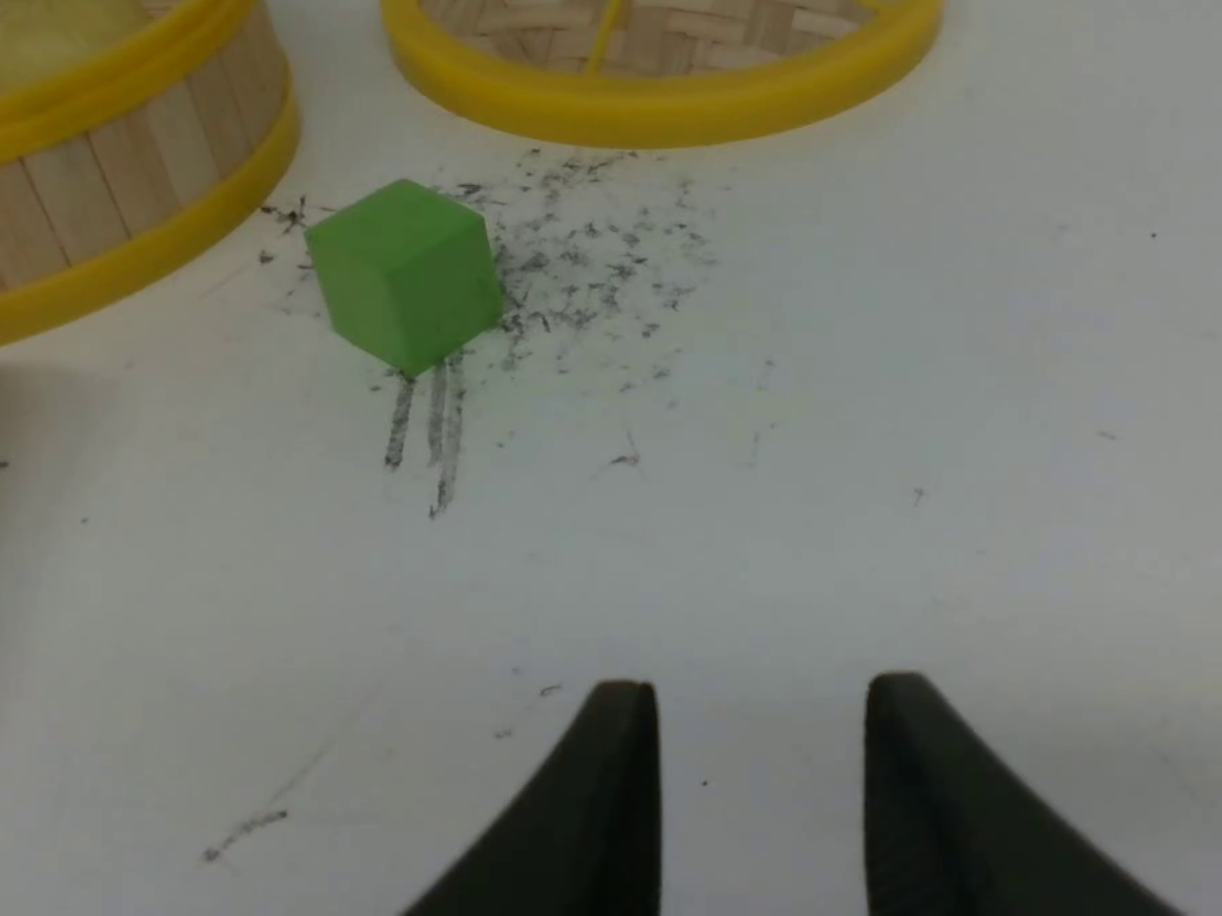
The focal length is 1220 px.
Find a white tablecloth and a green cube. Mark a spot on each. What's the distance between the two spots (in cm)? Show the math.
White tablecloth: at (1103, 351), depth: about 32.9 cm
Green cube: at (405, 277), depth: about 31.3 cm
Gap across the image: about 18.5 cm
Depth gap = 32.9 - 31.3 = 1.6 cm
Total distance = sqrt(gap across the image^2 + depth gap^2) = sqrt(18.5^2 + 1.6^2) = 18.6 cm
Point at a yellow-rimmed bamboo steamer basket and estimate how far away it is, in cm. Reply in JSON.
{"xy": [51, 216], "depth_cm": 33.6}
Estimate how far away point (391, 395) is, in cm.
32.6
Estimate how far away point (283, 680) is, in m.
0.258
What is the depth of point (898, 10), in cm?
44.5
